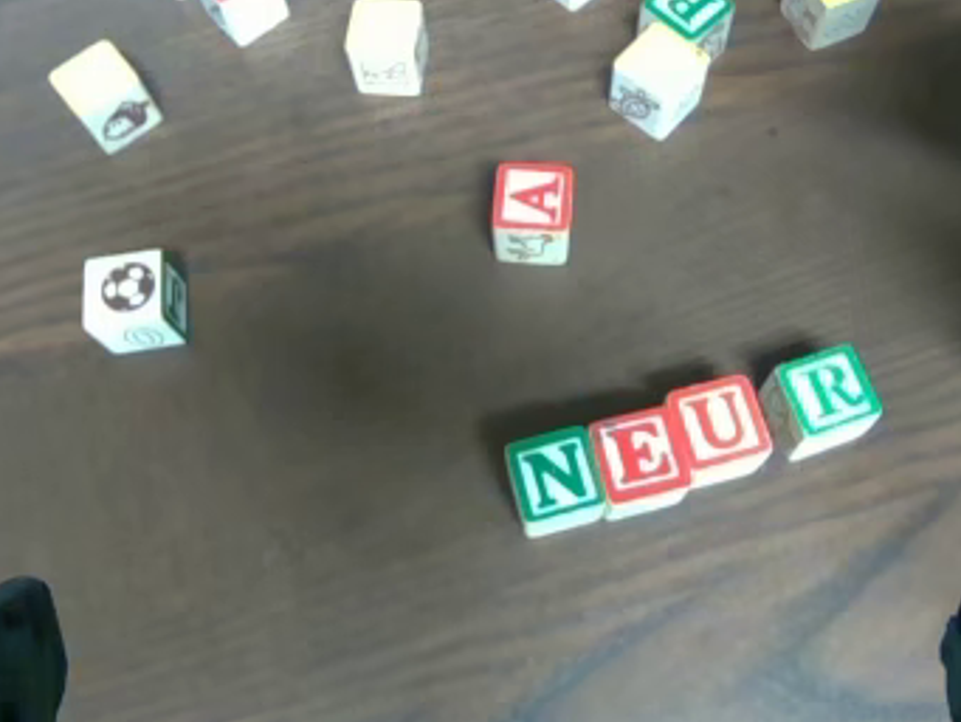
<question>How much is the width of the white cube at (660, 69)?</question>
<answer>3.8 cm, roughly.</answer>
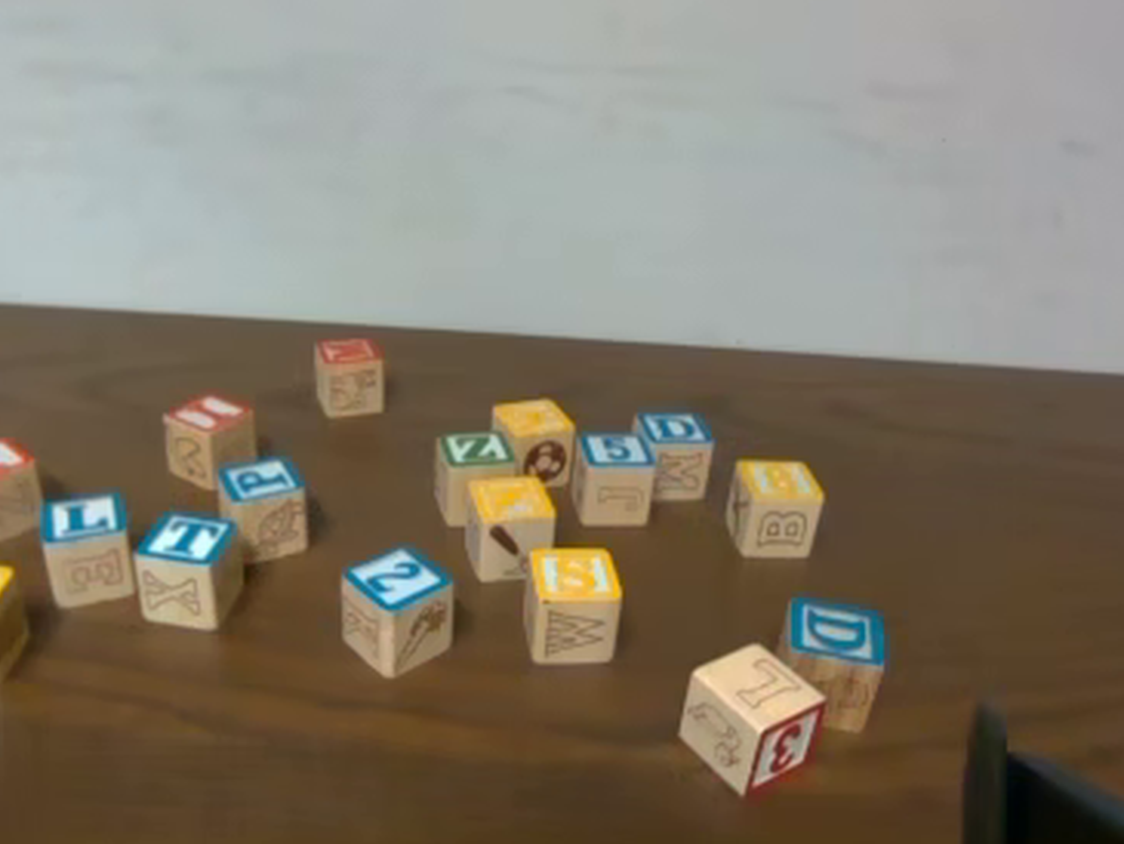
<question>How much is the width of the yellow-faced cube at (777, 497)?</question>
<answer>3.7 cm, roughly.</answer>
